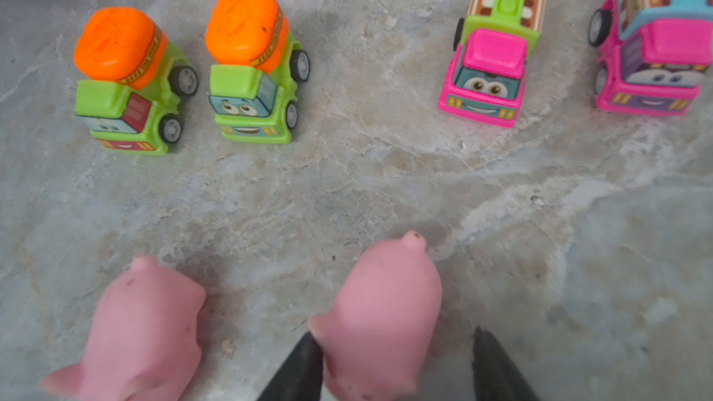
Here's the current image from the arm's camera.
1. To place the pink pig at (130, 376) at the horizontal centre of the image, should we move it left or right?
right
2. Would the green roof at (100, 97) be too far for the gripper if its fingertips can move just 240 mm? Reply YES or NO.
NO
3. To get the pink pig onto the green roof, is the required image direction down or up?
up
